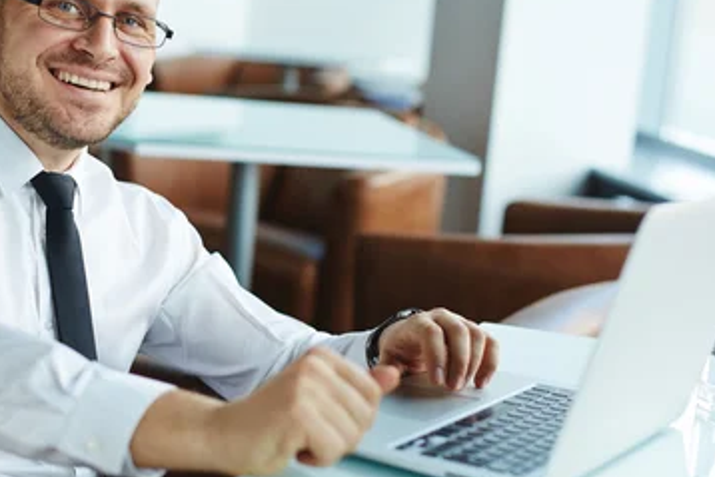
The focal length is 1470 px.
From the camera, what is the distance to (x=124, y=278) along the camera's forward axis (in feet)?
6.28

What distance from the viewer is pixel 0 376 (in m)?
1.31

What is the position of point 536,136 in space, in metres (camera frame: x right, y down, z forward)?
(0.59, -0.34, 4.92)

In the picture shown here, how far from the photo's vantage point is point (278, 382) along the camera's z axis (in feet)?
4.09

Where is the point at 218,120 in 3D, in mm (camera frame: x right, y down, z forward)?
(-369, -313, 3908)

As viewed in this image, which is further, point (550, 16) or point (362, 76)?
point (362, 76)

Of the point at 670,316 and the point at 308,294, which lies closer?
the point at 670,316

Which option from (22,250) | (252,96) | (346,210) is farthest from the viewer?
(252,96)

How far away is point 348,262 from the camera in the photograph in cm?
416

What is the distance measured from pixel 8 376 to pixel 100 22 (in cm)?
69

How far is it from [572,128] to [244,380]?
126 inches

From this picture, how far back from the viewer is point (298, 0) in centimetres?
895

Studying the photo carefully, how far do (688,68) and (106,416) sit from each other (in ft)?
15.4

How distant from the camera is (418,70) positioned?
343 inches

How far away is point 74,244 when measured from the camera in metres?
1.78

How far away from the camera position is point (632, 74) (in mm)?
5049

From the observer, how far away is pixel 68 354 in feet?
4.39

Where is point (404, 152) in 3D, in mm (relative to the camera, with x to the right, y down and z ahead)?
(114, -210, 3617)

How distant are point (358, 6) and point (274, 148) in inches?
220

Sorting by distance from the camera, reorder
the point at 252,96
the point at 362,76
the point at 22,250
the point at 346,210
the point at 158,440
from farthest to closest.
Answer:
the point at 362,76 > the point at 252,96 > the point at 346,210 > the point at 22,250 > the point at 158,440

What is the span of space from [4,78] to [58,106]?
9 centimetres

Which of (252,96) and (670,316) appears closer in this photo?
(670,316)

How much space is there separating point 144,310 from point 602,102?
10.8ft
